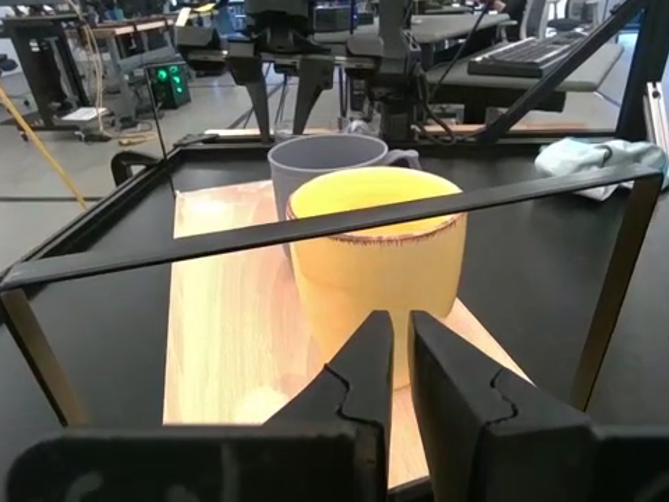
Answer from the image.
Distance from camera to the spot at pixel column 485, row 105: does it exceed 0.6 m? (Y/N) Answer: Y
